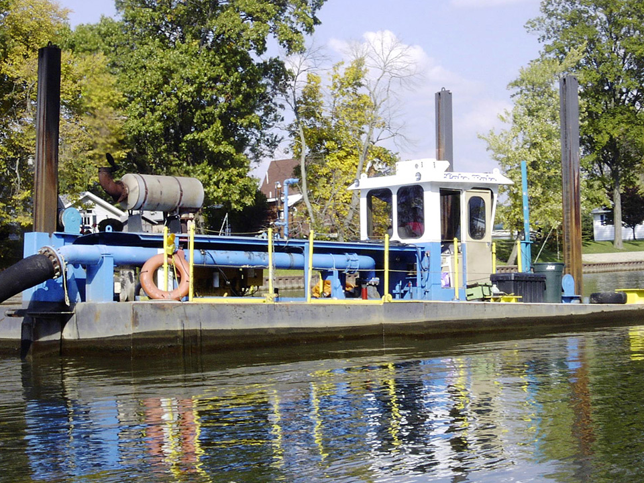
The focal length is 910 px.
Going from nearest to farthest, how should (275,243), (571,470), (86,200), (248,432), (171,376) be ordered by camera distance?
(571,470) → (248,432) → (171,376) → (275,243) → (86,200)

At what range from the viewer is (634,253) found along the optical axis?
5916 cm

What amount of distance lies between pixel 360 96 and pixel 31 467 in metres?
35.6

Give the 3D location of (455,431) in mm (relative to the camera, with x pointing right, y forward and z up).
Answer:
(1386, 9470, -1981)

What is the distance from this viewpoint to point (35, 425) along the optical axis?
9.99m

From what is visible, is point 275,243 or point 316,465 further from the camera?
point 275,243

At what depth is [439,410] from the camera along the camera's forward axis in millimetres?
10532

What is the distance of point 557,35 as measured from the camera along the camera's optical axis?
59022mm

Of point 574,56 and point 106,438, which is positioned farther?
point 574,56

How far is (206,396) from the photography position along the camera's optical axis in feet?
38.1

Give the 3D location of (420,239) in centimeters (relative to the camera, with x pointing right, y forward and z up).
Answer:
(202, 1851, 3)

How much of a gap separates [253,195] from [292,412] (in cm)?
3213

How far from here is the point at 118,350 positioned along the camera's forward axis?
14441 millimetres

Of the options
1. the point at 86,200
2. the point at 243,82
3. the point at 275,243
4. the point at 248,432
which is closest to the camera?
the point at 248,432

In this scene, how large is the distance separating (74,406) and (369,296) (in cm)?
858

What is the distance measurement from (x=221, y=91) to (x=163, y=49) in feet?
11.9

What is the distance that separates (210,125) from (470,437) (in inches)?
1288

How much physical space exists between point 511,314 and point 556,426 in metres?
9.11

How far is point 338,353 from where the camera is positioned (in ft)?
51.2

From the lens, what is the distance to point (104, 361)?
569 inches

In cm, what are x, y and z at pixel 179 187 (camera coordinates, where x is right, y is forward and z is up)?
(-253, 1602, 96)

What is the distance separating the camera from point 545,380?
12642mm

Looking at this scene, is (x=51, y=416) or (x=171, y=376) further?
(x=171, y=376)
